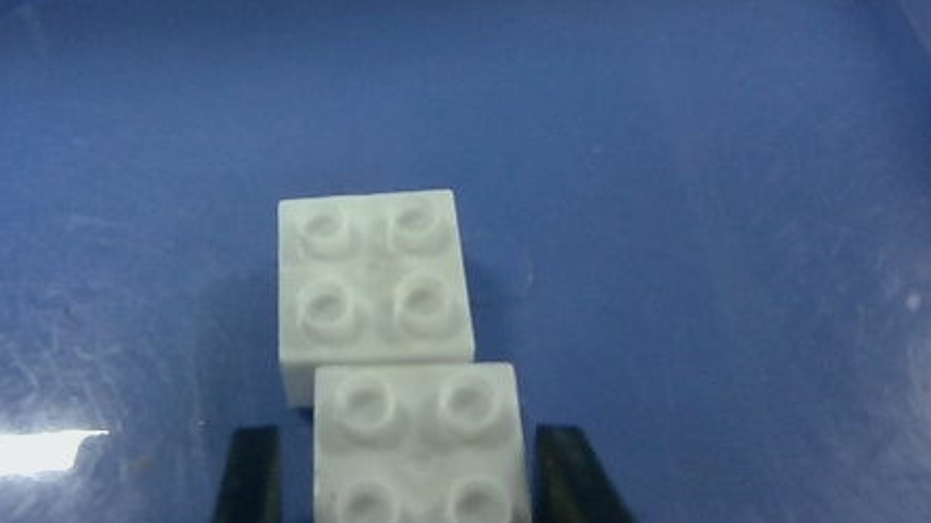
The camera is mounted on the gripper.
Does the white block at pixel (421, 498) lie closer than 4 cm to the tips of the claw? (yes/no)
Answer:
yes
